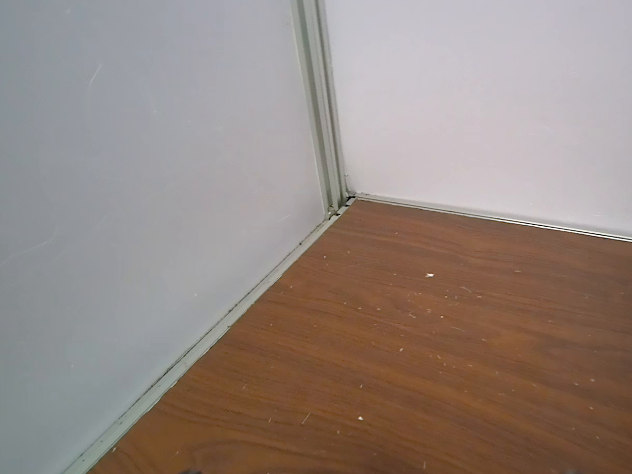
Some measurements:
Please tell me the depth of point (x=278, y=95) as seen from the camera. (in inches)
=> Approximately 18 inches
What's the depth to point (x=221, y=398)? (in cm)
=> Approximately 29 centimeters
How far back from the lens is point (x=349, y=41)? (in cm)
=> Approximately 49 centimeters
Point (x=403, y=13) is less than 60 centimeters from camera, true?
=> Yes
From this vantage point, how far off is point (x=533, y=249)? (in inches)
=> Approximately 15 inches
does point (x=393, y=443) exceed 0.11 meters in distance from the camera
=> Yes
